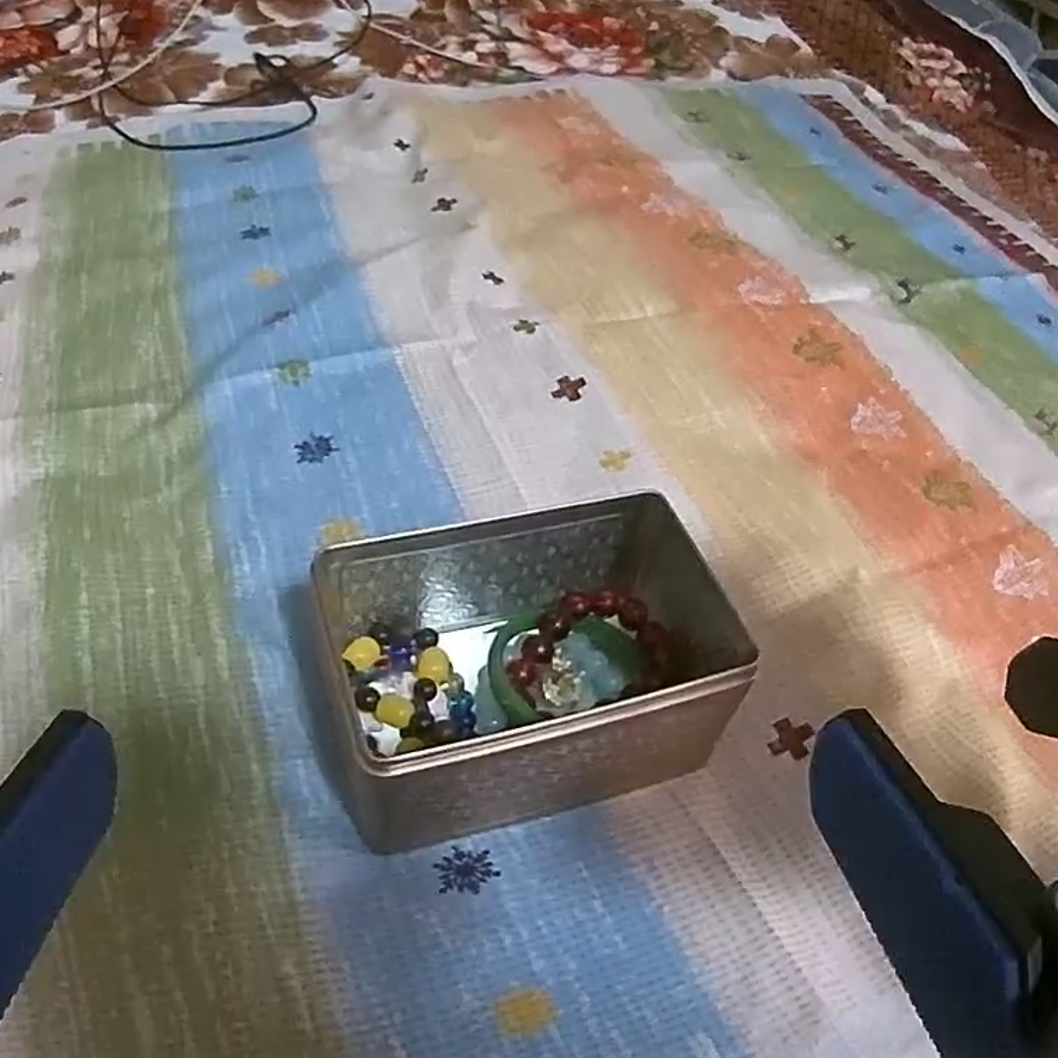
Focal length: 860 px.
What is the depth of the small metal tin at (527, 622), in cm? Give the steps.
Physical size ≈ 11.3 cm
Endpoints: (510, 516), (559, 811)
Size in pixels = √((559 - 510)² + (811 - 516)²) = 299 px
Depth = focal length · physical size / size in pixels = 860 · 11.3 / 299 = 32.5 cm
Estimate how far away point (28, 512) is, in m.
0.388
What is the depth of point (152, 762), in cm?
30.0
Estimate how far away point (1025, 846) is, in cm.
27.4
